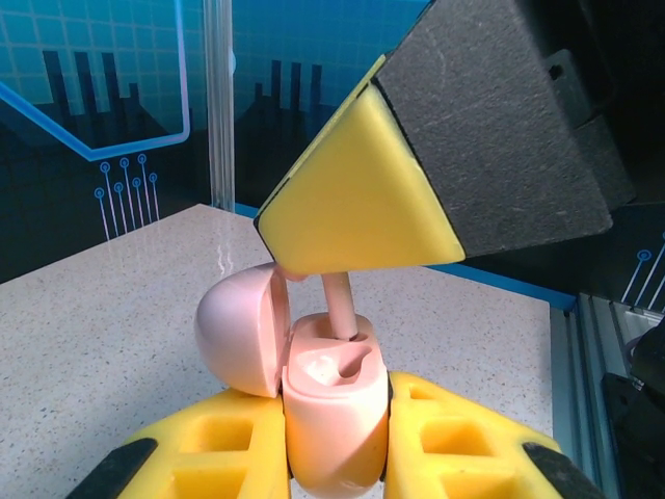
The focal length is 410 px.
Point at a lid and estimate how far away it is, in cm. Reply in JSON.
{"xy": [243, 316], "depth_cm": 7.1}
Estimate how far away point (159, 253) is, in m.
0.670
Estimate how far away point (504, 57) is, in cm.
7.1
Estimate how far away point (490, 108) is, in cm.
7.1
